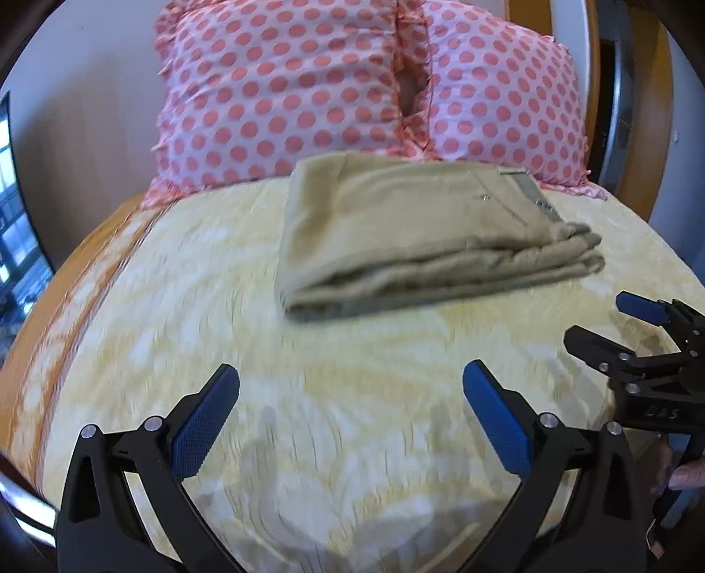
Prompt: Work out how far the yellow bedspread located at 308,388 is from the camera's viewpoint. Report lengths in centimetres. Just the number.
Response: 13.3

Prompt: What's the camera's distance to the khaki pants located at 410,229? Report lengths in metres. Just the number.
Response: 0.195

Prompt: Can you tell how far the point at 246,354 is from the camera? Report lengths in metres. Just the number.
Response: 0.149

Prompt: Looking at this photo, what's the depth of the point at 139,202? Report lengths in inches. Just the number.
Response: 15.5

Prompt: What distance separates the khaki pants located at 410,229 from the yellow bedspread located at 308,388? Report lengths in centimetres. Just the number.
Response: 13.1

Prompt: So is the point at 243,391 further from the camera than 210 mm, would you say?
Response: No.

